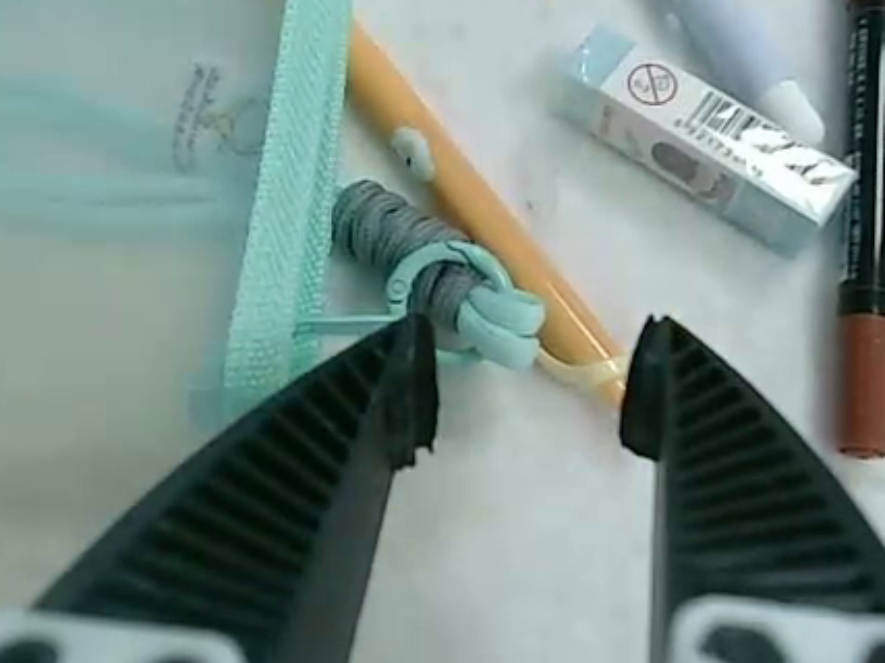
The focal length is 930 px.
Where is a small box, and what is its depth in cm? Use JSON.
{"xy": [647, 106], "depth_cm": 19.1}
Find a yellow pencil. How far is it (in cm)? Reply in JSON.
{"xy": [384, 96], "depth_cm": 20.2}
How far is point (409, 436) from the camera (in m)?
0.126
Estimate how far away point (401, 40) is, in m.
0.217
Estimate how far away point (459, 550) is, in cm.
16.9
